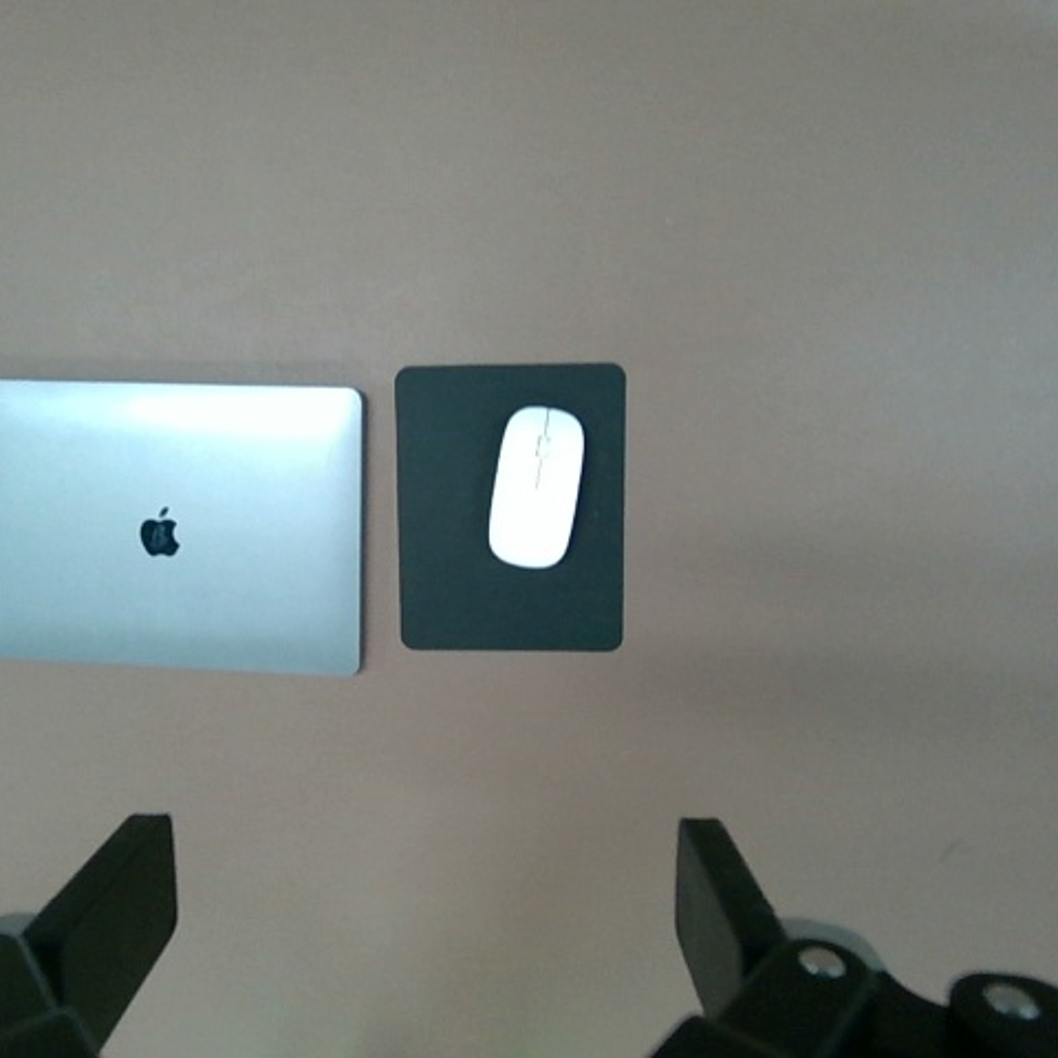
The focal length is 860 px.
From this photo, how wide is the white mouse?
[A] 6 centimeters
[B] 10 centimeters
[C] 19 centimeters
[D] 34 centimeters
A
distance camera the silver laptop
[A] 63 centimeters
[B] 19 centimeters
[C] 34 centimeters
A
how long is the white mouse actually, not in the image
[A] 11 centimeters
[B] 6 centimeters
A
